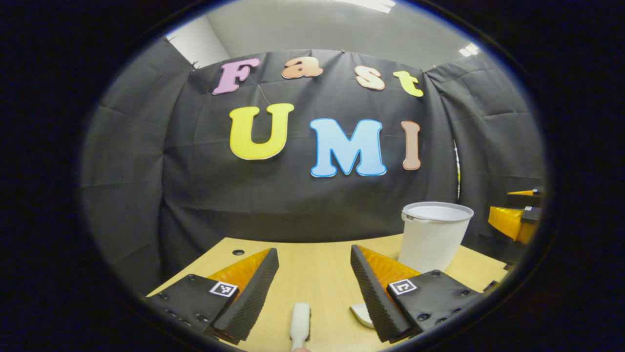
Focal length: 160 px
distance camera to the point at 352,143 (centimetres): 82.1
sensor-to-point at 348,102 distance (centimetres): 83.4
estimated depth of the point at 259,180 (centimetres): 78.7
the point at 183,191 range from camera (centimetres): 73.9
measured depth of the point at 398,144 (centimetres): 84.5
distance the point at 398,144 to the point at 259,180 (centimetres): 85.4
